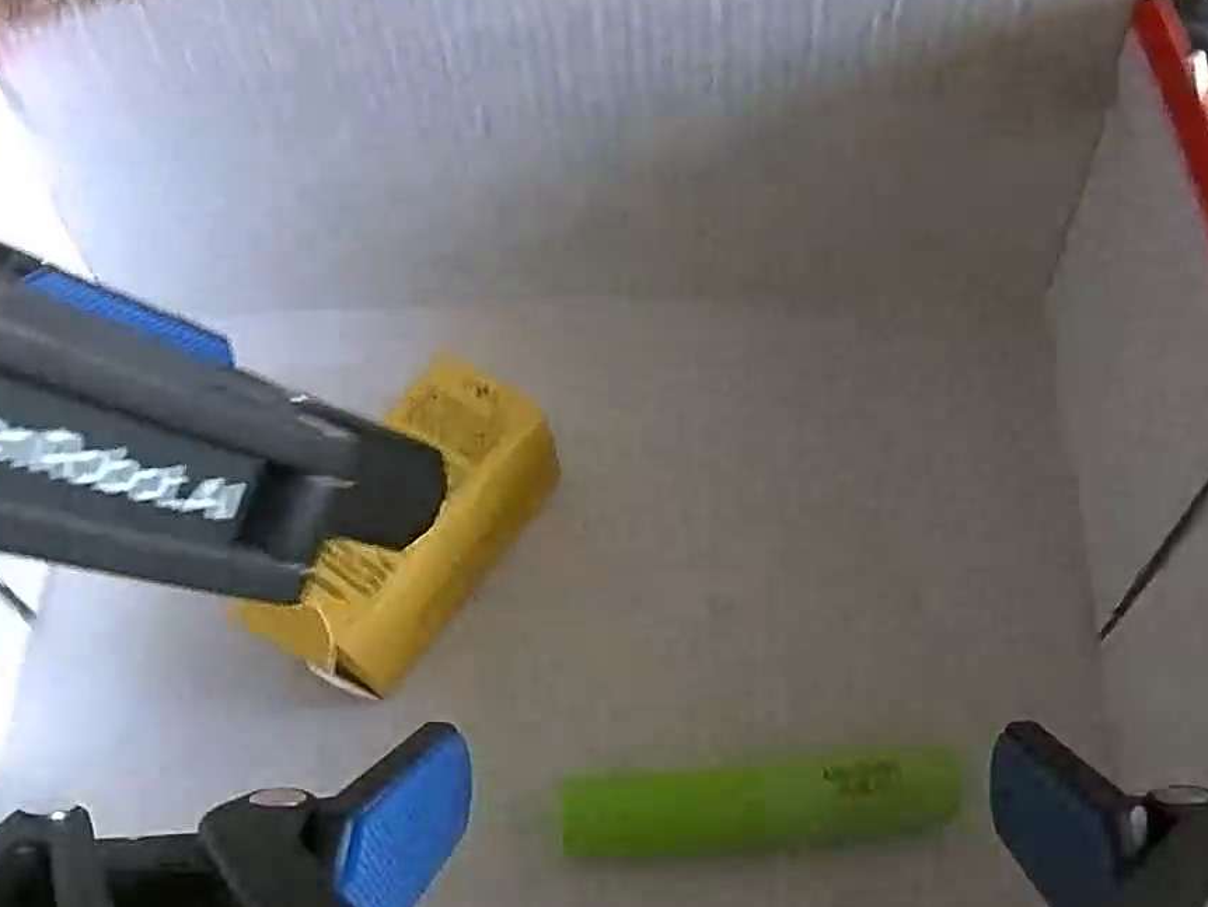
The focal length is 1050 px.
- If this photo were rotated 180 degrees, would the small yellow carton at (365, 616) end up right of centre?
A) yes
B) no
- A
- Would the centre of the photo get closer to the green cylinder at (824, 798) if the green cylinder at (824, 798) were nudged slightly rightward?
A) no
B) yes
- A
